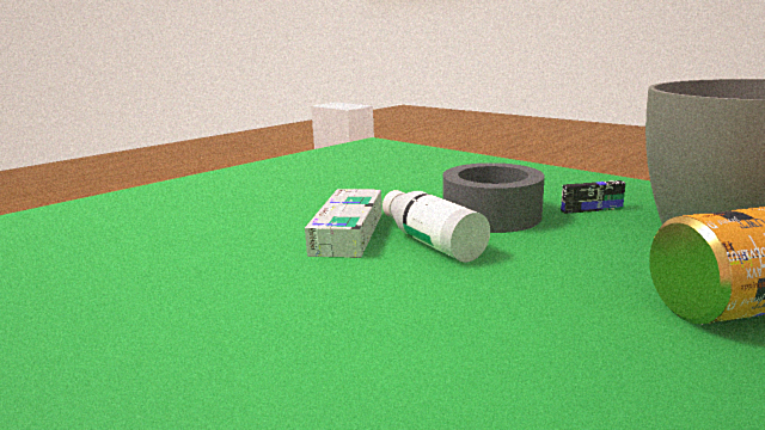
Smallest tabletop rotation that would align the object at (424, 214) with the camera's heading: 31 deg
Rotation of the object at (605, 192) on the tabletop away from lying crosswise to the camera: 7 deg
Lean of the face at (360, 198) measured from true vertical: 90 deg
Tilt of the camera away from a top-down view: 71 deg
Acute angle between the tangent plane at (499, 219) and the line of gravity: 0 deg
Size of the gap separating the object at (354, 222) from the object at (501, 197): 7.0 centimetres
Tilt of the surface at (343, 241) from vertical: 0 deg
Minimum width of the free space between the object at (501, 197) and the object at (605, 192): 2.5 centimetres
